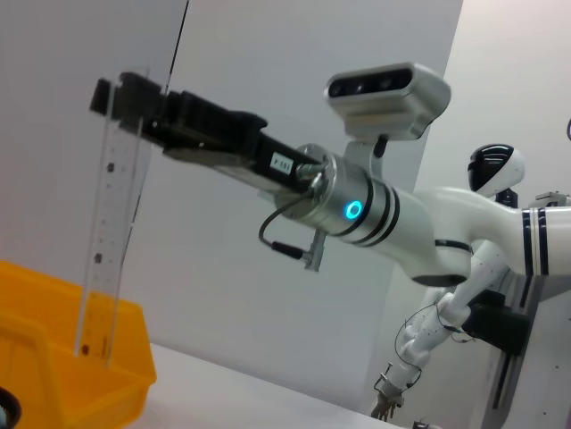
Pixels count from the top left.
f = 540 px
In the comparison between the spot at (230, 307) and the spot at (490, 290), the closer to the camera is the spot at (230, 307).
In the comparison between the spot at (45, 207) and the spot at (459, 153), the closer to the camera is the spot at (45, 207).
In this image, the depth of the spot at (268, 60) is roughly 80.9 centimeters.
